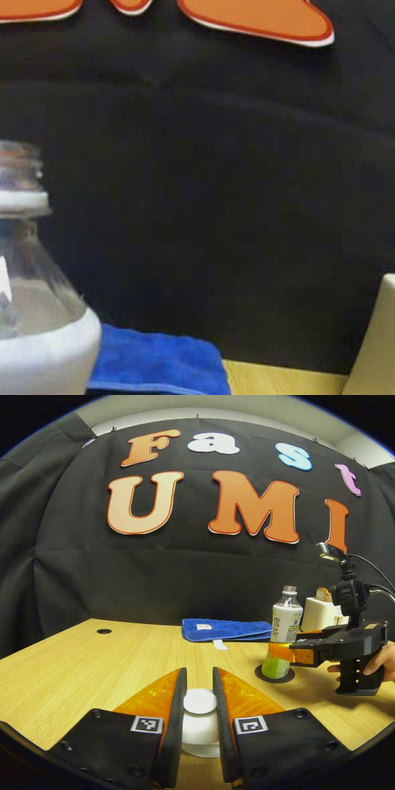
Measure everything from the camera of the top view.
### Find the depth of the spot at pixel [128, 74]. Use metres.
0.408 metres

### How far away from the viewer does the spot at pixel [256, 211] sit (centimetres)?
42.4 centimetres

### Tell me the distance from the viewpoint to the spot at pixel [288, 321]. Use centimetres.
44.6 centimetres

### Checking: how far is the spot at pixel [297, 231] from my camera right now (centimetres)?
42.7 centimetres

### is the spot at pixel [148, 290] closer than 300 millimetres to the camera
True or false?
false

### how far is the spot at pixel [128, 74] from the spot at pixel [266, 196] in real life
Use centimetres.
18.2 centimetres

